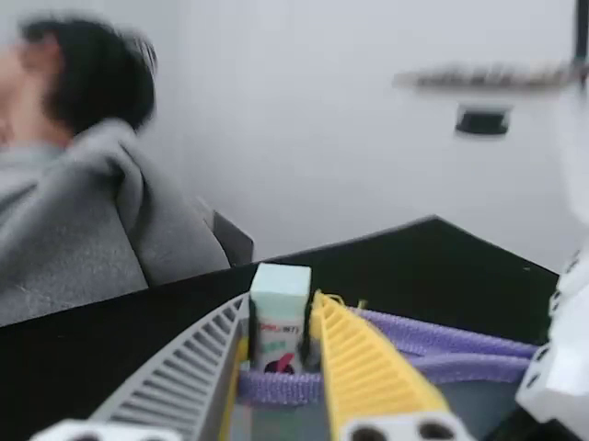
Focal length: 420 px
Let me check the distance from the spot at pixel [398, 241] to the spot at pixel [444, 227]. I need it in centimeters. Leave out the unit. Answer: 5.6
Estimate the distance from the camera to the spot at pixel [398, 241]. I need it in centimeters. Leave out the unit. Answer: 36.6
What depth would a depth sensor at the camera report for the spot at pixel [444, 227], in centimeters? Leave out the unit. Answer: 39.0
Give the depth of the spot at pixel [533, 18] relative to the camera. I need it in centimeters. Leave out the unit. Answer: 53.0
